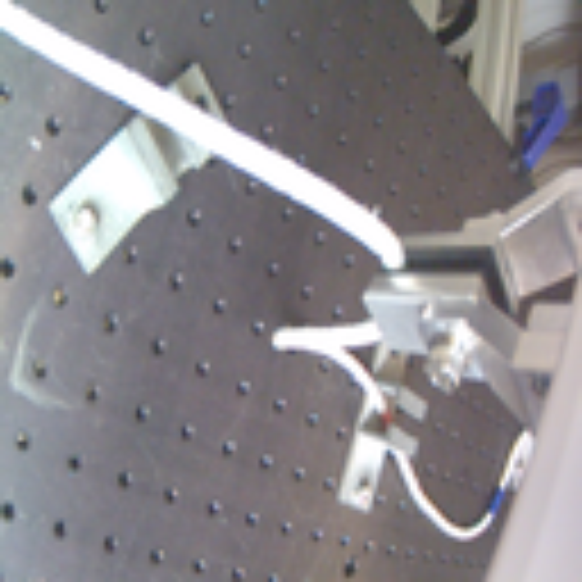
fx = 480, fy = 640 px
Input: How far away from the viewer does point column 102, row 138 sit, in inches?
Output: 7.7
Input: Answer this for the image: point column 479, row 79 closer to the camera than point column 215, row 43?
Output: No.
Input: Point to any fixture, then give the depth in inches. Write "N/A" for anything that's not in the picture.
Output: column 138, row 170, 7.9 inches
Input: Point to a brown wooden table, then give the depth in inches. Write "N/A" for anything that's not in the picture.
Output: N/A
